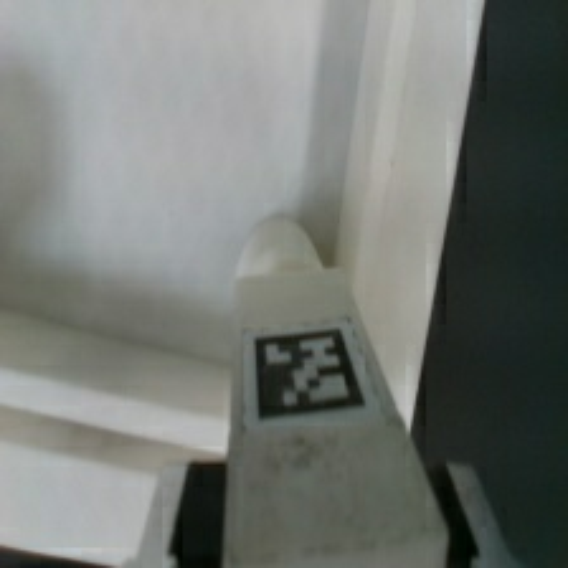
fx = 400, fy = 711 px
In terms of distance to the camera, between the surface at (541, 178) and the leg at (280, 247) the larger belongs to the surface at (541, 178).
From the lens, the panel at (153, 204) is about 5 inches away.
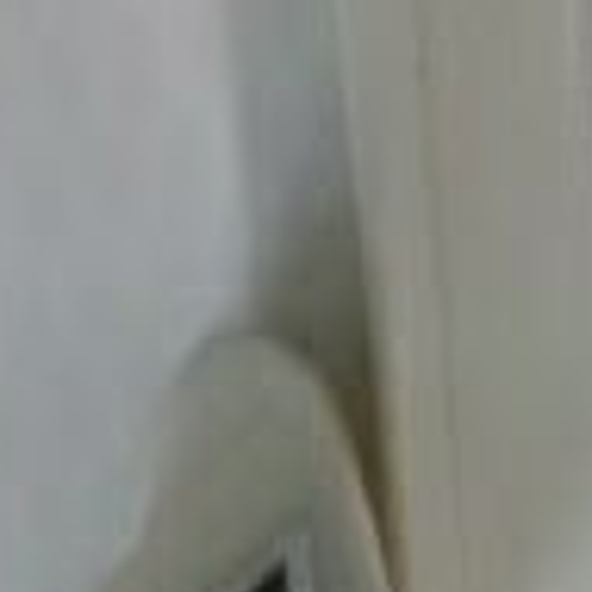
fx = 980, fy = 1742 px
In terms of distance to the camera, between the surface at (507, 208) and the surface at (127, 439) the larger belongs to the surface at (127, 439).
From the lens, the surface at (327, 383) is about 6 inches away.
